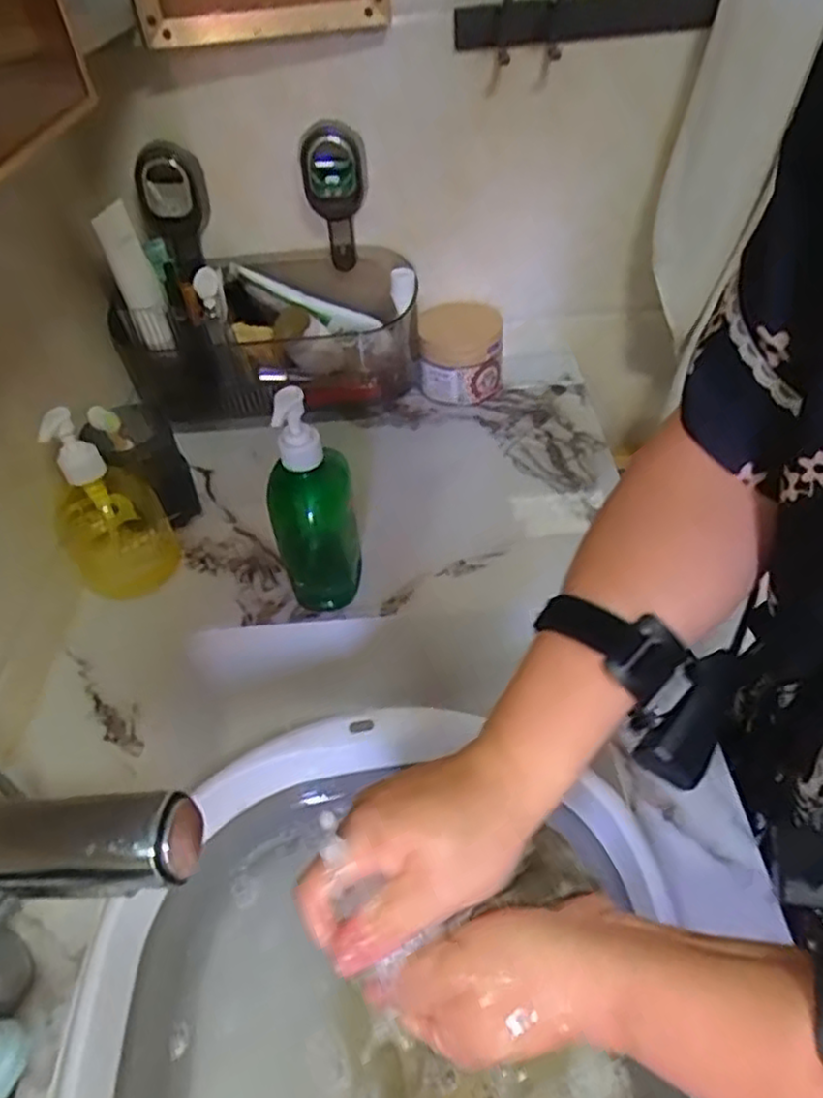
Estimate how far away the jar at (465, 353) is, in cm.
78.5
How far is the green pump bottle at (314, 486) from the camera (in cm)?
53.9
